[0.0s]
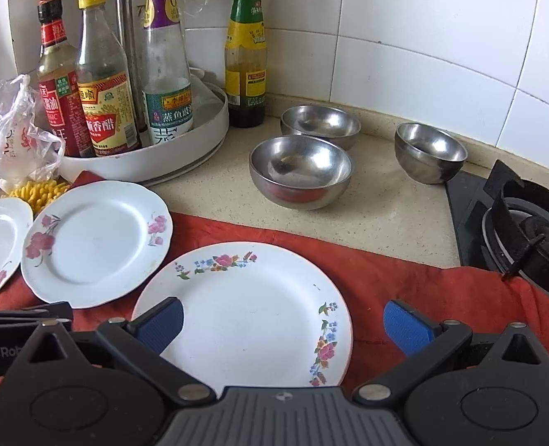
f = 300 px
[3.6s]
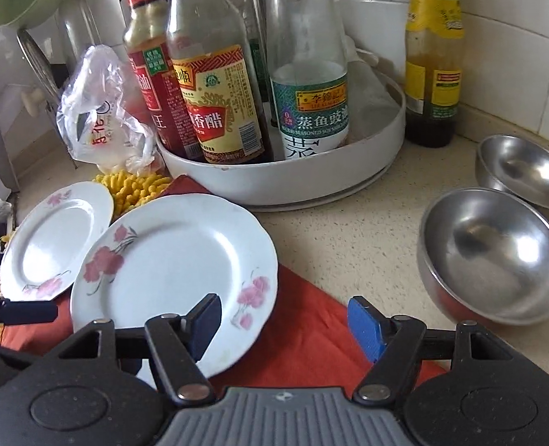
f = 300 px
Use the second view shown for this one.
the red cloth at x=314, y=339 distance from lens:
19.3 centimetres
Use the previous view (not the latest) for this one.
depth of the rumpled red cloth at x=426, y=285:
27.4 centimetres
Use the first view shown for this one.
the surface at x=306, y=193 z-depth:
30.3 centimetres
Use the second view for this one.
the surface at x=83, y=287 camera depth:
22.3 centimetres
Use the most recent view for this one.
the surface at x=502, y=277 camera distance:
17.1 centimetres
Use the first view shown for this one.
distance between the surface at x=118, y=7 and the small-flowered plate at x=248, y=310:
43.3 centimetres
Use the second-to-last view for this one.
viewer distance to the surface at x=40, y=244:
26.4 centimetres
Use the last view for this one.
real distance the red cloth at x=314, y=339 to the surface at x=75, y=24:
50.8 centimetres
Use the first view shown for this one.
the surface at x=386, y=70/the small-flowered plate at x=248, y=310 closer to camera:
the small-flowered plate at x=248, y=310
